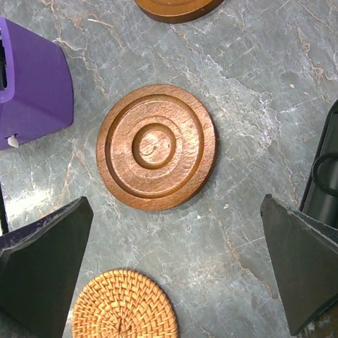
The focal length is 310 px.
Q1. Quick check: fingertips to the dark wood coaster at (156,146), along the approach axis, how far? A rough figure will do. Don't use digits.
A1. ten centimetres

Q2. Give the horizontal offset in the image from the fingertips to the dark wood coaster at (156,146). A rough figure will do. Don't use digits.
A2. left: two centimetres

